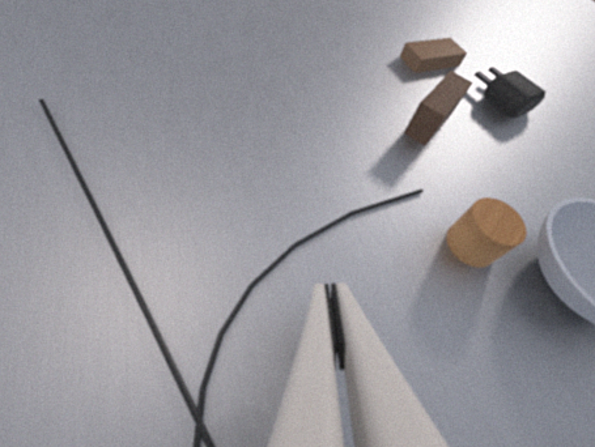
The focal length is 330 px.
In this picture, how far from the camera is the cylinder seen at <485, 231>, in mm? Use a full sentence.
The distance between the lens and the cylinder seen at <485, 231> is 178 mm.
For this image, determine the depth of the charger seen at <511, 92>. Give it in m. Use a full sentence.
The depth of the charger seen at <511, 92> is 0.273 m.
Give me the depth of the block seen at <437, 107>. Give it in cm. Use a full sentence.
From the lens, the block seen at <437, 107> is about 23.0 cm away.
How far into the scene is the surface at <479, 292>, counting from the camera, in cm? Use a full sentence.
The surface at <479, 292> is at a depth of 19.1 cm.
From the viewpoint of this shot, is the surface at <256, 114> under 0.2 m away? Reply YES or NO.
NO.
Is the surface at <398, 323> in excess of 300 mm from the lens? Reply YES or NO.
NO.
